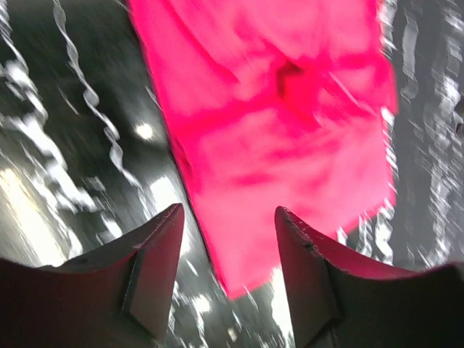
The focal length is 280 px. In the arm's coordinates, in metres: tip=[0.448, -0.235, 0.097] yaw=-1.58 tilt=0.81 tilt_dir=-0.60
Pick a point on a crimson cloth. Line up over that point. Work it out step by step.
Crimson cloth: at (272, 88)
Where the gripper would land: (178, 182)
Gap right in the picture ≈ 0.071 m
Gap up in the picture ≈ 0.071 m
Picture right, in the arm's axes = (cos(yaw), sin(yaw)) = (cos(-1.58), sin(-1.58)) = (-0.009, -1.000)
Picture up, in the arm's axes = (-sin(yaw), cos(yaw)) = (1.000, -0.009)
Move = gap right × picture right + gap up × picture up = 0.071 × (-0.009, -1.000) + 0.071 × (1.000, -0.009) = (0.070, -0.072) m
New position = tip + move = (0.448, -0.235) + (0.070, -0.072) = (0.518, -0.307) m
Distance to move = √(0.070² + (-0.072)²) = 0.100 m
Lined up already (within 0.02 m)? 0.100 ≥ 0.02, so no
